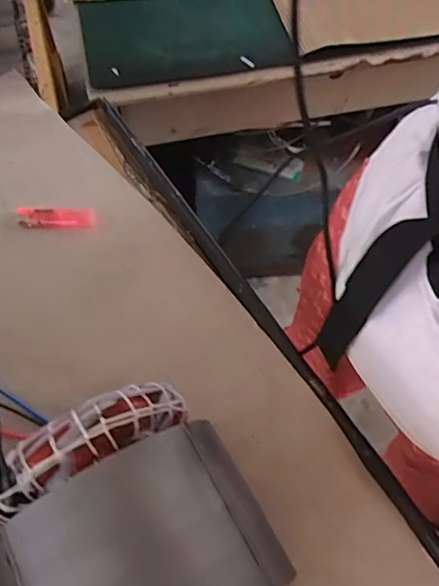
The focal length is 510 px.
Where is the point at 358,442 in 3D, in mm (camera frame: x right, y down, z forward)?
(110, 119, 418)

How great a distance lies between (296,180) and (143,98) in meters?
0.479

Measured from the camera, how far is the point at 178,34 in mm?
746

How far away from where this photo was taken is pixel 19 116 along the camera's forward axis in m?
0.559

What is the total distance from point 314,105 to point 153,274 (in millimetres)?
510

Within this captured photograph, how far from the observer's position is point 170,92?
2.363 ft

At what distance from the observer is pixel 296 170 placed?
1.110 metres

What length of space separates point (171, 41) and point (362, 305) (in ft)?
1.902

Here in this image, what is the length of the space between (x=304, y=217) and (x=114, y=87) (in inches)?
24.08

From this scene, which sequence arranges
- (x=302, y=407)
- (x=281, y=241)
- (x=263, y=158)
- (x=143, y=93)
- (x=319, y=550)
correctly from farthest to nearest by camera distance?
(x=281, y=241)
(x=263, y=158)
(x=143, y=93)
(x=302, y=407)
(x=319, y=550)

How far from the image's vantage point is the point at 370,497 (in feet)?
1.324

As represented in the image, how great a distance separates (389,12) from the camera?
2.786ft

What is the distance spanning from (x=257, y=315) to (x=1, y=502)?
0.260 metres

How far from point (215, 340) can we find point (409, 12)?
2.385 feet

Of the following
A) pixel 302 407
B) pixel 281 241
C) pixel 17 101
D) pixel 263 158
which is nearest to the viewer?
pixel 302 407

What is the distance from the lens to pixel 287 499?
1.320 feet

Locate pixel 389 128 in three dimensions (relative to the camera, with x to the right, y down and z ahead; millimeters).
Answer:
(360, -353, 1080)

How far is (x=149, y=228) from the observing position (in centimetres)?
51.8

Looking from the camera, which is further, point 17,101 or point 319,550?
point 17,101

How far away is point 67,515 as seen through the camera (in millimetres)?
260

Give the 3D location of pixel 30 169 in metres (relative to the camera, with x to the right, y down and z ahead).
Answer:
(-0.208, -0.136, 0.542)

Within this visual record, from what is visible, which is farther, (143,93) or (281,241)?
(281,241)

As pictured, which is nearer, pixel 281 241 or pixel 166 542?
pixel 166 542
